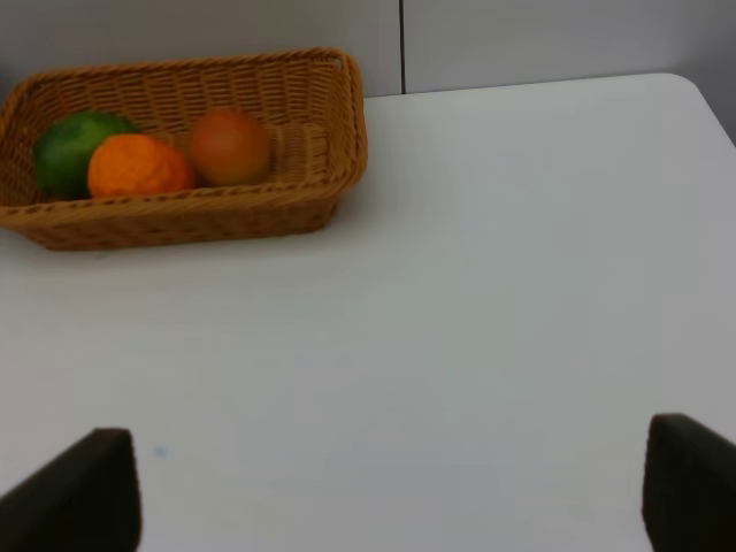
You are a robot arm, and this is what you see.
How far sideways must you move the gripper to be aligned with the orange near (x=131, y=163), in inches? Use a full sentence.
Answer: The horizontal offset in the image from the tool tip to the orange near (x=131, y=163) is 6.2 in to the left.
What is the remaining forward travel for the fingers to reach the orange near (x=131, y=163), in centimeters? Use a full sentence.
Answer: The orange near (x=131, y=163) lies ahead of the gripper tips, along the gripper axis, by 39.0 cm.
